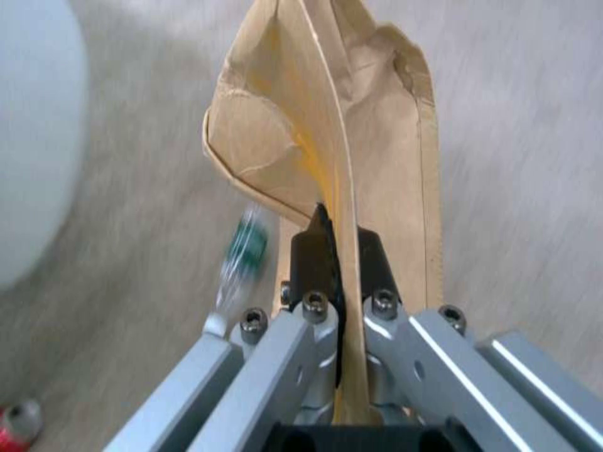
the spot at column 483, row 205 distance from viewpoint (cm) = 57.5
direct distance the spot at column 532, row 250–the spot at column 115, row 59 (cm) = 114.2
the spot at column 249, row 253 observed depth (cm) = 50.8
